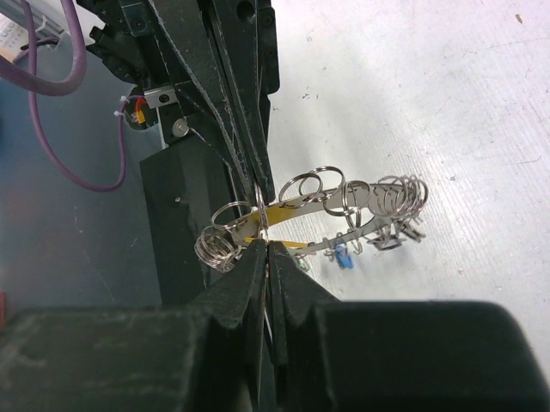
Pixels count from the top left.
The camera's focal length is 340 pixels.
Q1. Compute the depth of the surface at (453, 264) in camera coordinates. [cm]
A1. 32.8cm

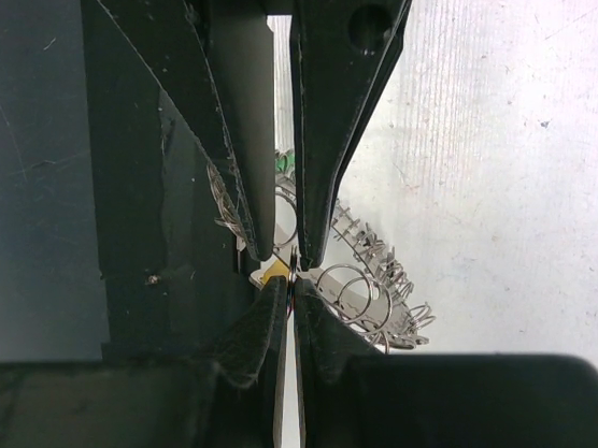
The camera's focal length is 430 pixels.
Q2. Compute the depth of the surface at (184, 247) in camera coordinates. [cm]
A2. 38.3cm

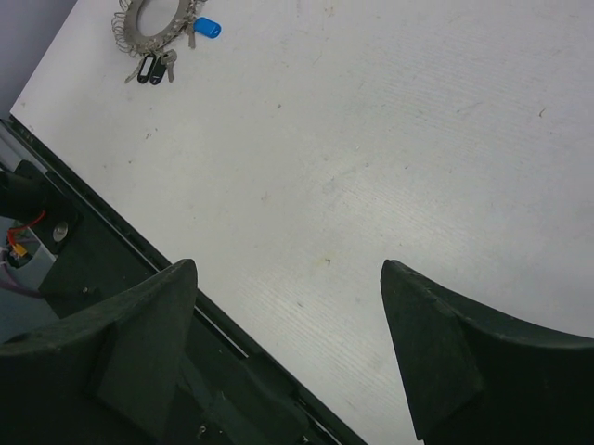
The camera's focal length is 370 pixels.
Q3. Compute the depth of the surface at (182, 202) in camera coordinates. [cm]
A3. 44.4cm

